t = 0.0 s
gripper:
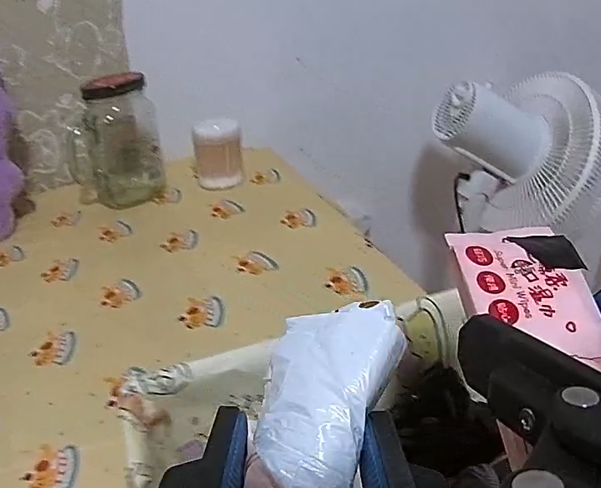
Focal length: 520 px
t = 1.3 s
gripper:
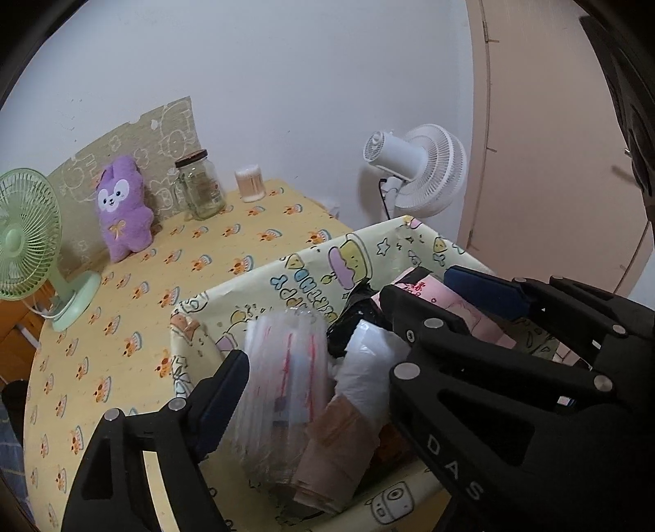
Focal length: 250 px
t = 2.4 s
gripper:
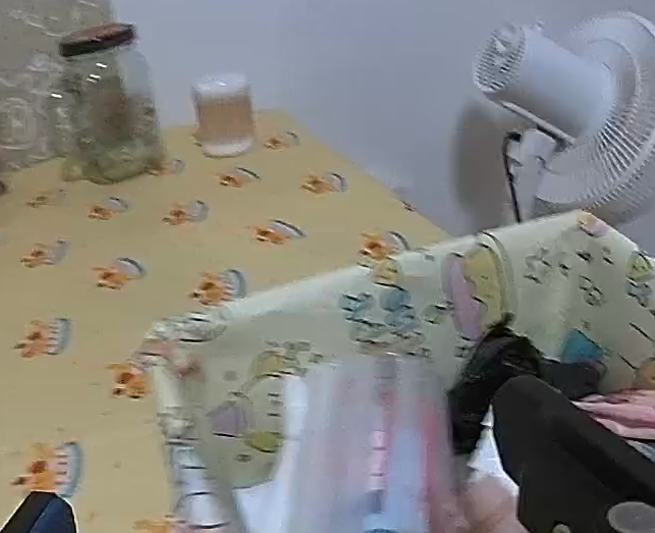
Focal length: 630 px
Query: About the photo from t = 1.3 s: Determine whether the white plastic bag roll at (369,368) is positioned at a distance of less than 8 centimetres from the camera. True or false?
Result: false
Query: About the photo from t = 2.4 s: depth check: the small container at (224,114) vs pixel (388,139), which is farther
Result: pixel (388,139)
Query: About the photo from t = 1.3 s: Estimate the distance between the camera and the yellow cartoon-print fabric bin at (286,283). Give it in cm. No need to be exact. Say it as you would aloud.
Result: seventeen centimetres
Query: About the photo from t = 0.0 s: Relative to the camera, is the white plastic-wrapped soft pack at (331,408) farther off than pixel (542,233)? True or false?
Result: false
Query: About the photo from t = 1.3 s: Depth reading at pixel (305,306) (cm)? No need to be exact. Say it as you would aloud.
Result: nineteen centimetres
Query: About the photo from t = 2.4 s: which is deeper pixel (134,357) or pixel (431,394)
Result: pixel (134,357)
